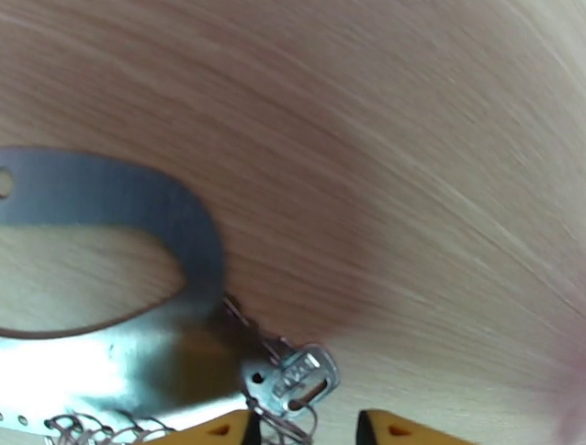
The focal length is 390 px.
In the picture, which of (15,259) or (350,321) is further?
(350,321)

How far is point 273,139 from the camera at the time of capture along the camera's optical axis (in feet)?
0.313

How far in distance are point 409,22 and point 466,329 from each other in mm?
106

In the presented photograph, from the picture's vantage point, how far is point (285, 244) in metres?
0.100

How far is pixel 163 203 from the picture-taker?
9.0 cm

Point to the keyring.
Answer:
(69,194)

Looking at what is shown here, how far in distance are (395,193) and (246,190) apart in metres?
0.042

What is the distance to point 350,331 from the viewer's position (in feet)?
0.363

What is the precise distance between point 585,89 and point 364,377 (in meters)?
0.164

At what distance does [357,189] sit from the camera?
10.4 cm

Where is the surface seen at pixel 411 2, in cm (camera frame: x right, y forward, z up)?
(3.6, 10.0, 6.9)

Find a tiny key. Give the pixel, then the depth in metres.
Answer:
(292, 378), 0.107 metres

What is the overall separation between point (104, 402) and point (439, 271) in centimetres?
11.1

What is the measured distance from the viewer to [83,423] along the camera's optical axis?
0.294 ft

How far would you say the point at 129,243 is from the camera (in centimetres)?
8.9

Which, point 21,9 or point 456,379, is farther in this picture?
point 456,379

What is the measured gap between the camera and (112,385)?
91mm

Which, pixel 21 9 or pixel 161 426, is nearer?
pixel 21 9

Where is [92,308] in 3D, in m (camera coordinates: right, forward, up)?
(-0.052, 0.088, -0.022)
